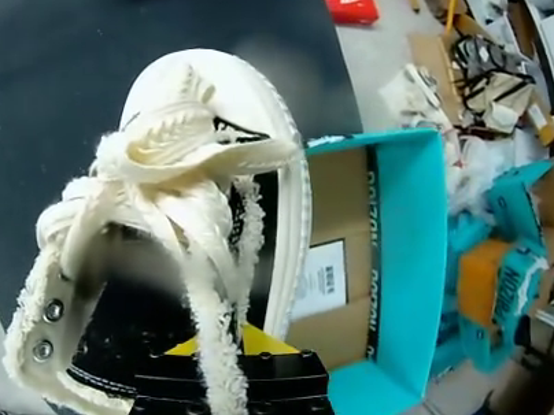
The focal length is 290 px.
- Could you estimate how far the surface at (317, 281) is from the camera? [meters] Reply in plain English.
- It's about 0.437 m away.
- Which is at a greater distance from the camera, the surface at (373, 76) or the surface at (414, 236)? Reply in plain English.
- The surface at (373, 76) is deeper.
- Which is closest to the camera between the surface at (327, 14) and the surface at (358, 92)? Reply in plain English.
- The surface at (327, 14) is in front.
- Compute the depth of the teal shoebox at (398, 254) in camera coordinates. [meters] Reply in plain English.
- Roughly 0.388 m.
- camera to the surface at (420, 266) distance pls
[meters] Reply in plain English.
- It's 0.351 m away.
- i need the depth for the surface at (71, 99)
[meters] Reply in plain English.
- 0.316 m.
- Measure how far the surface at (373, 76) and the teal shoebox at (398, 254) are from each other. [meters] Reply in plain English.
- Estimated: 1.164 m.
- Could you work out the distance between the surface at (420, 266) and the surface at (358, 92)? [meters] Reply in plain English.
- 1.113 m or so.
